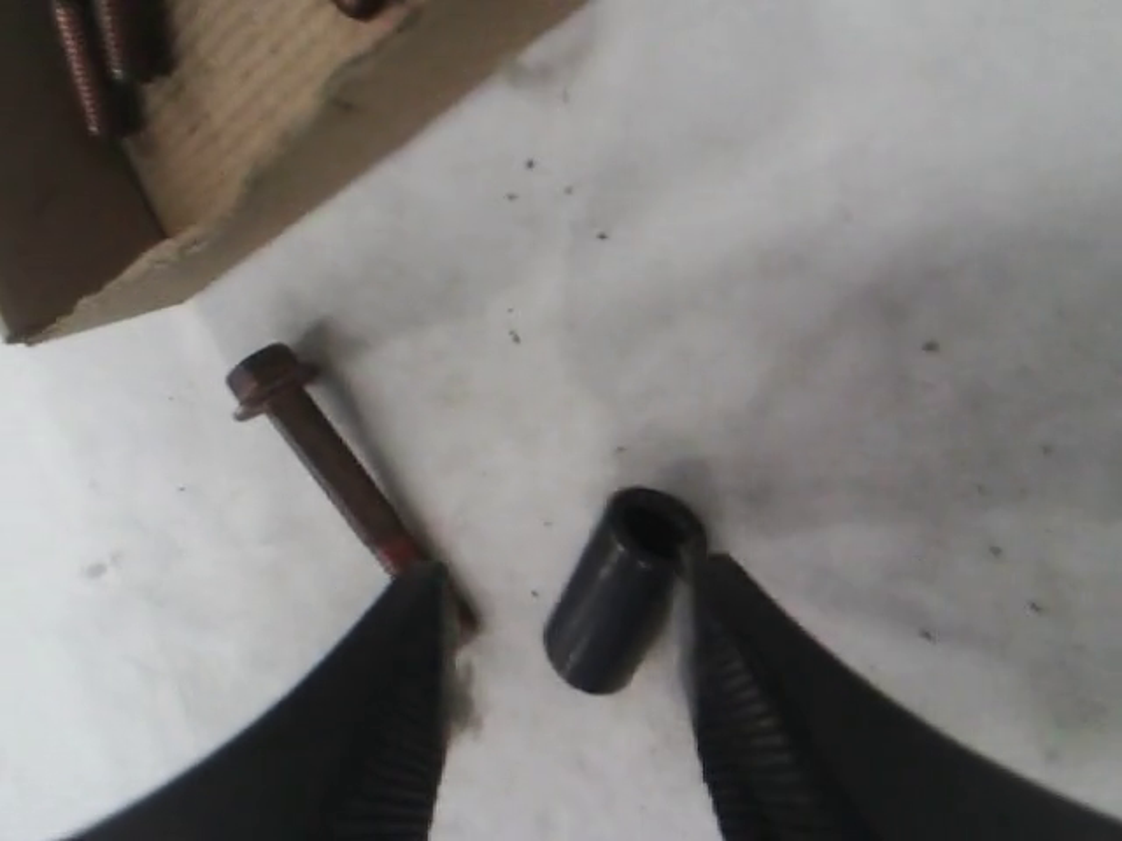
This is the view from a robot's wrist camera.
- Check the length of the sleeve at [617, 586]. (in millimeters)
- 37 mm, roughly.
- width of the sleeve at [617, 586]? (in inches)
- 0.7 in wide.
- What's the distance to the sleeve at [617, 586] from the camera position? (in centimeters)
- The sleeve at [617, 586] sits about 13.7 cm away.
